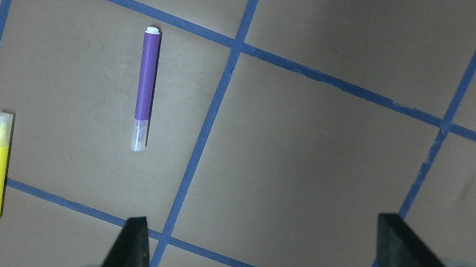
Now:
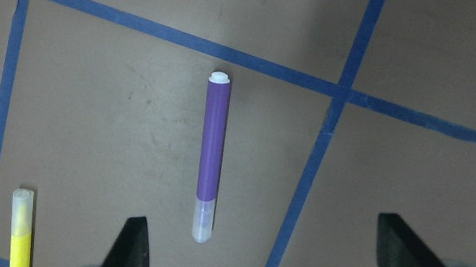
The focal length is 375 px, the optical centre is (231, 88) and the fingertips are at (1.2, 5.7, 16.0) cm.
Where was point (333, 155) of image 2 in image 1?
[232, 90]
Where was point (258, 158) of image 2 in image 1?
[180, 92]
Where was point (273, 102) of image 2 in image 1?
[190, 50]
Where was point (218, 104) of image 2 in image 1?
[151, 48]
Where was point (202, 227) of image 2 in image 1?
[138, 140]
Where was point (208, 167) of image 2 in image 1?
[143, 94]
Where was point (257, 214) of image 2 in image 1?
[178, 133]
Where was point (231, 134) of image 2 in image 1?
[161, 74]
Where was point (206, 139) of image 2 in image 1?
[142, 74]
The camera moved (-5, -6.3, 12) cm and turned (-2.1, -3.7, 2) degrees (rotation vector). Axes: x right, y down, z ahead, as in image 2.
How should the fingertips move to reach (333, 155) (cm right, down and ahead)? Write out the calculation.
In image 1: (232, 90)
Lens distortion: small
Corrected for the turn = (232, 90) rotated by (2.1, 3.7, -2) degrees = (256, 76)
Shift in y = 76 - 155 = -79 px
Pixels from centre = 76 - 88 = -12 px
Depth = (focal length * move down - pixels from centre * move ahead) / shift = (375 * (-6.3) - (-12) * 12) / (-79) = (-2362.5 - (-144)) / (-79) = -2218.5 / (-79) = 28.1 cm
Right of the camera = (x - centre x) * depth / focal length = (333 - 231) * 28.1 / 375 = 7.6 cm
Down from the camera = (y - centre y) * depth / focal length = (155 - 88) * 28.1 / 375 = 5.0 cm
From the fingertips = (right, down, depth) - fingertips = (7.6, 5.0, 28.1) - (1.2, 5.7, 16.0) = (6.4, -0.7, 12.1) cm
If I closed now, would that point be between the fingertips? no
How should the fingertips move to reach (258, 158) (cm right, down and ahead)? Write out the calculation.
In image 1: (180, 92)
Lens distortion: small
Corrected for the turn = (180, 92) rotated by (2.1, 3.7, -2) degrees = (204, 80)
Shift in y = 80 - 158 = -78 px
Pixels from centre = 80 - 88 = -8 px
Depth = (focal length * move down - pixels from centre * move ahead) / shift = (375 * (-6.3) - (-8) * 12) / (-78) = (-2362.5 - (-96)) / (-78) = -2266.5 / (-78) = 29.1 cm
Right of the camera = (x - centre x) * depth / focal length = (258 - 231) * 29.1 / 375 = 2.1 cm
Down from the camera = (y - centre y) * depth / focal length = (158 - 88) * 29.1 / 375 = 5.4 cm
From the fingertips = (right, down, depth) - fingertips = (2.1, 5.4, 29.1) - (1.2, 5.7, 16.0) = (0.9, -0.3, 13.1) cm
If I closed now, would that point be between the fingertips? no
